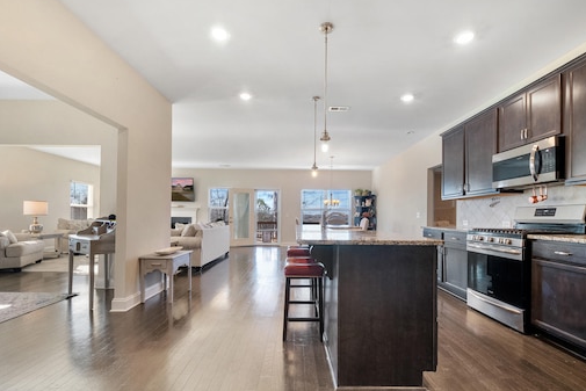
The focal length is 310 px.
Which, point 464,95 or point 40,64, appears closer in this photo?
point 40,64

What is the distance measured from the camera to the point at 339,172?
1059 cm

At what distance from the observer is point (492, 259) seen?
3121mm

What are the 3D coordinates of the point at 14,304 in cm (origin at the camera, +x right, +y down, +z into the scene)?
(-320, 126, 350)

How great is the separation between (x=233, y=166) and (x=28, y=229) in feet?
18.0

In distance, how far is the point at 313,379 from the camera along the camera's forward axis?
195 centimetres

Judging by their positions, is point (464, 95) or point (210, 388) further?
point (464, 95)

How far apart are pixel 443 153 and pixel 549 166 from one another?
6.71ft

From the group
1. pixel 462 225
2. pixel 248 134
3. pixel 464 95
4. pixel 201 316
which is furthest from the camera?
pixel 248 134

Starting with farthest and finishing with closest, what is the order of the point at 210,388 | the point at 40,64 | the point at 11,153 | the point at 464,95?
the point at 11,153, the point at 464,95, the point at 40,64, the point at 210,388

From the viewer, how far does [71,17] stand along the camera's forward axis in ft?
8.35

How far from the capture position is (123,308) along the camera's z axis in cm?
335

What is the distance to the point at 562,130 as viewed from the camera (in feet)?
9.01

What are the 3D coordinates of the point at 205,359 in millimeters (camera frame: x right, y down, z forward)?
(-646, 1221, 2224)

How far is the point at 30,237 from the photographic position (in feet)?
21.8

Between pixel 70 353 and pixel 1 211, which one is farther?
pixel 1 211

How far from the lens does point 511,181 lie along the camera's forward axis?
3271mm

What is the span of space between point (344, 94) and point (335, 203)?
17.4 ft

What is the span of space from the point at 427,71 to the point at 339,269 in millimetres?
2555

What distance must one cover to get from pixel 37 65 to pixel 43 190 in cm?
734

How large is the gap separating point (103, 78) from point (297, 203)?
785cm

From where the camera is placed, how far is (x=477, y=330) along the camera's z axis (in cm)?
285

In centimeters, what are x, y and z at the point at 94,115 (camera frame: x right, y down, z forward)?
(-187, -74, 297)
